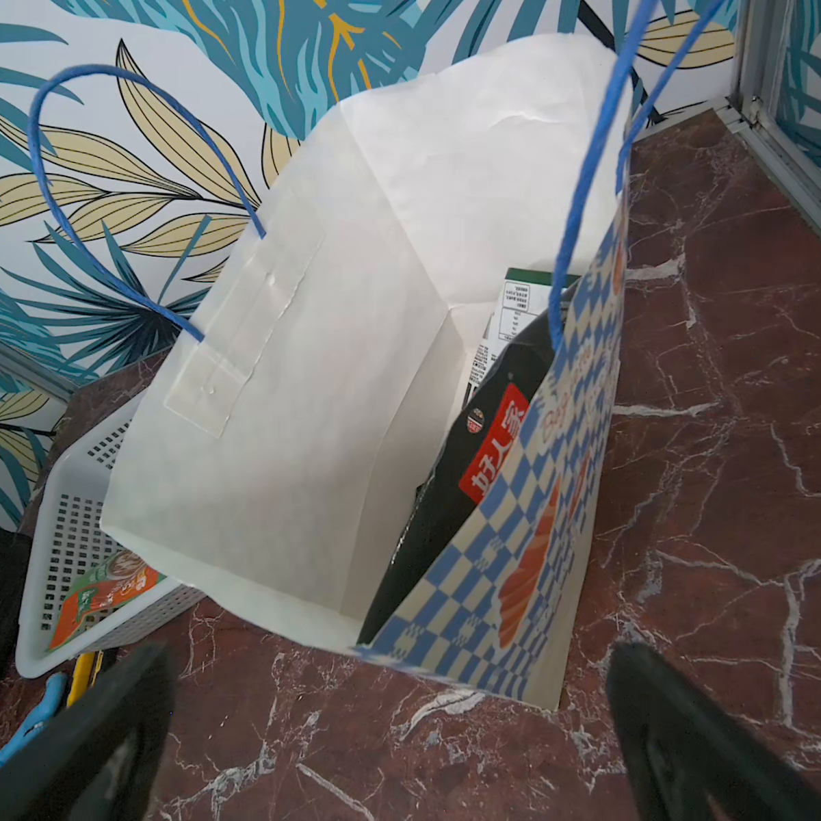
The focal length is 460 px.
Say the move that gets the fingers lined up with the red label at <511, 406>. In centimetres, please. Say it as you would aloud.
right by five centimetres; up by zero centimetres
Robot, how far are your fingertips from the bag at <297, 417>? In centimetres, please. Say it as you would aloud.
twenty-five centimetres
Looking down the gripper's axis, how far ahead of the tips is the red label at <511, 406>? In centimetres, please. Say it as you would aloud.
ten centimetres
